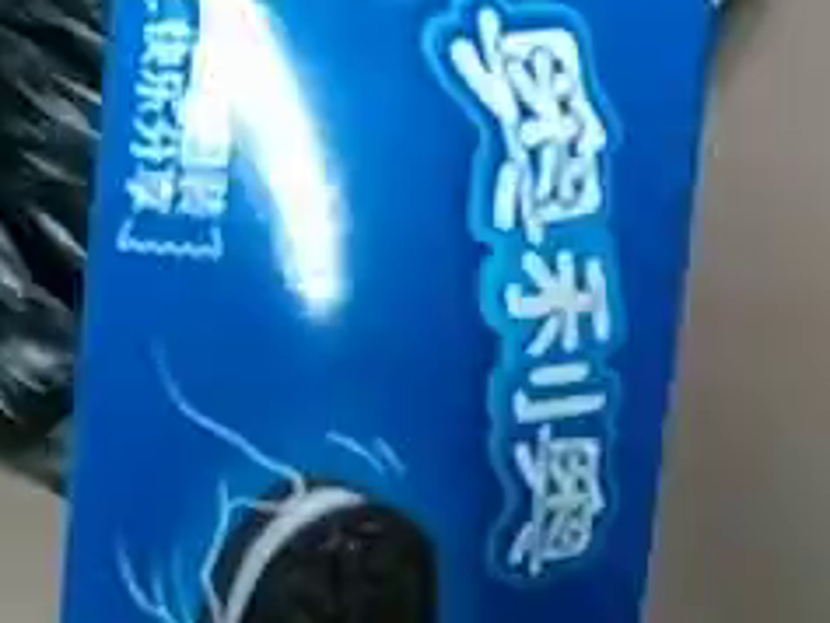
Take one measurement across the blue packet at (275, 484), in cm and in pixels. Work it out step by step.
Actual size ≈ 4.3 cm
Opposite edges: (70, 468), (653, 515)
Size in the image = √((653 - 70)² + (515 - 468)²) = 585 px
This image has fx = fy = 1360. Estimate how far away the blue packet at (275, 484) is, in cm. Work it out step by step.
Depth = focal length · actual size / size in the image = 1360 · 4.3 / 585 = 10.0 cm
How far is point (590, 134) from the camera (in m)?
0.096
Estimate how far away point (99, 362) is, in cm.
9.8
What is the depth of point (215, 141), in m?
0.094
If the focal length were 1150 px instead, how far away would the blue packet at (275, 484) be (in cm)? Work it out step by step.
Depth = focal length · actual size / size in the image = 1150 · 4.3 / 585 = 8.5 cm
